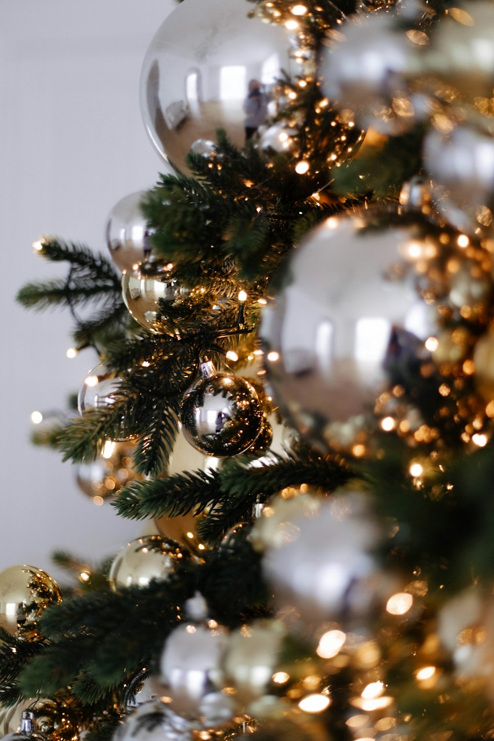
Work out how far the gold ornament ball at column 145, row 561 is from the camera's viewpoint.
~0.731 meters
From this photo, how wide is the blurred foreground ornament at column 325, row 561?
~0.075 meters
What is the real-world size of the gold ornament ball at column 145, row 561 at its longest?
~0.063 meters
how big is the silver ornament ball at column 340, row 323 lengthwise
~0.143 meters
